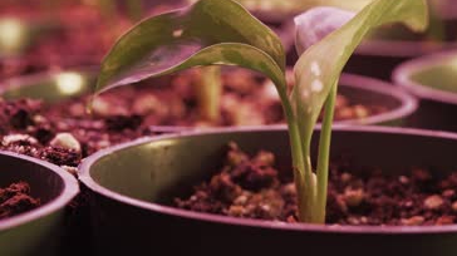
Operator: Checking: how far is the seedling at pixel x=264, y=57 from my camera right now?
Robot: Around 13.5 in.
